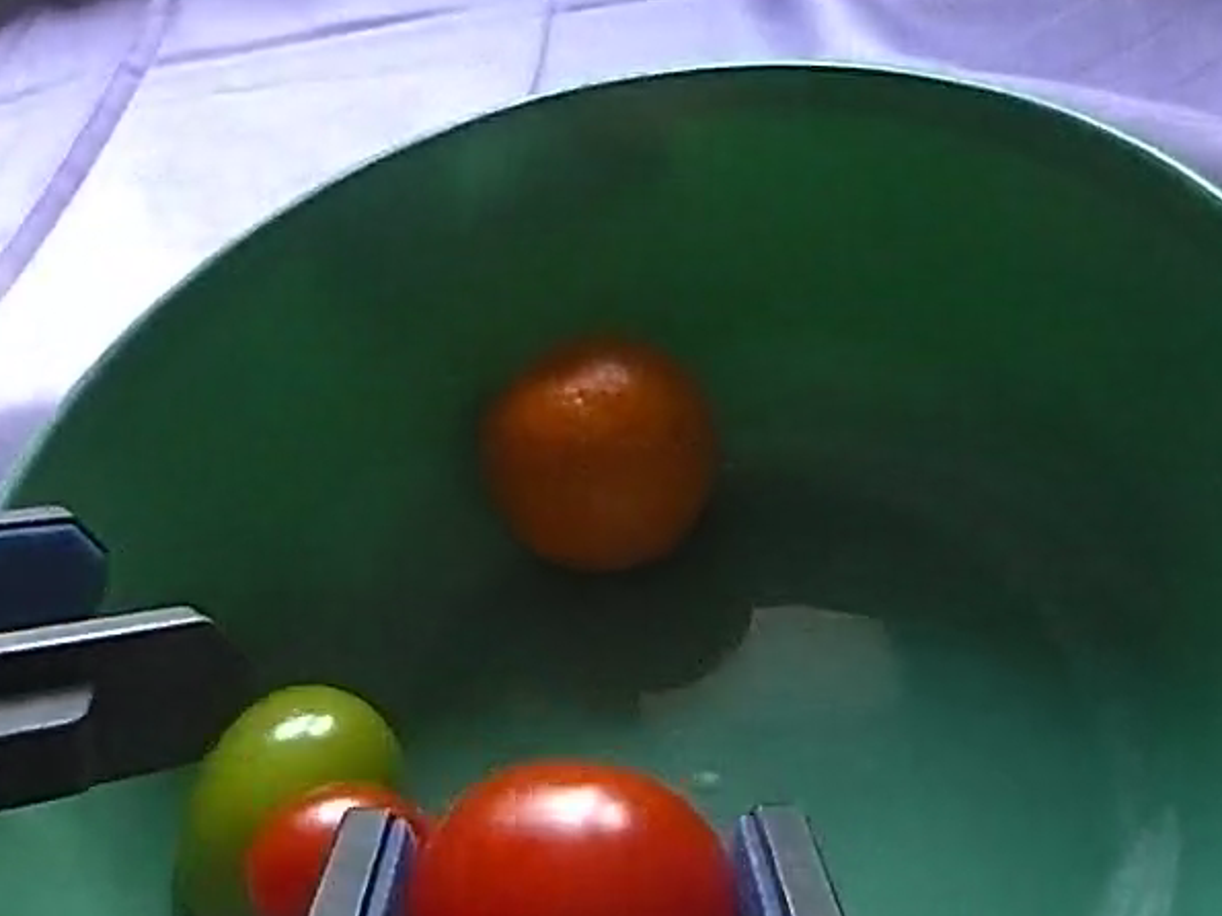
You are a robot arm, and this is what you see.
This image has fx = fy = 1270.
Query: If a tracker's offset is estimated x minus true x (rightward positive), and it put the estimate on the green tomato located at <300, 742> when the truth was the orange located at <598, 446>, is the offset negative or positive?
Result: Negative
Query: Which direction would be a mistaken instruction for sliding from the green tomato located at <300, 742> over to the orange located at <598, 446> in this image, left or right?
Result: Left
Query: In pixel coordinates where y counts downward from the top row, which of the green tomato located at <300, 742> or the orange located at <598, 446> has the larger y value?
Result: The green tomato
